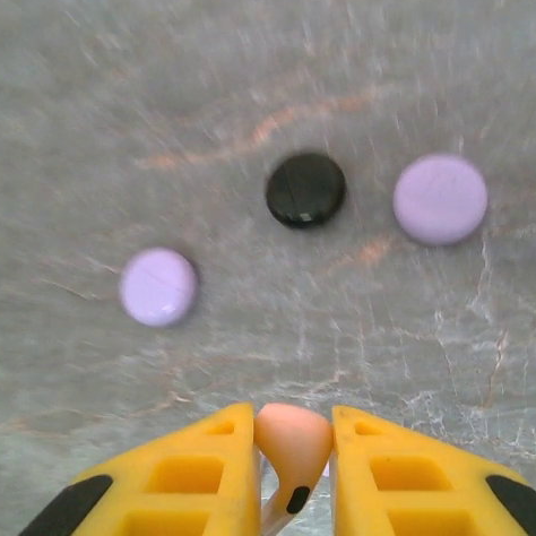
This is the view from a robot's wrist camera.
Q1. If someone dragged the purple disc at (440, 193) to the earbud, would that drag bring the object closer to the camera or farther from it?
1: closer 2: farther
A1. 1

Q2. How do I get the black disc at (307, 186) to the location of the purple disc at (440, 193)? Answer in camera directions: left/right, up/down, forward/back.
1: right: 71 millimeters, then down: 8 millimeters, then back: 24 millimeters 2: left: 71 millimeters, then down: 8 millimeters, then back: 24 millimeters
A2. 1

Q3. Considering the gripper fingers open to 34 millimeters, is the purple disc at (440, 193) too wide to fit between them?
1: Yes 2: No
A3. 1

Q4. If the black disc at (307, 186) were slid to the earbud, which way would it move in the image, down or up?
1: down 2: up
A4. 1

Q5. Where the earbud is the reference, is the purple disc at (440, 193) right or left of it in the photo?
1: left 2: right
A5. 2

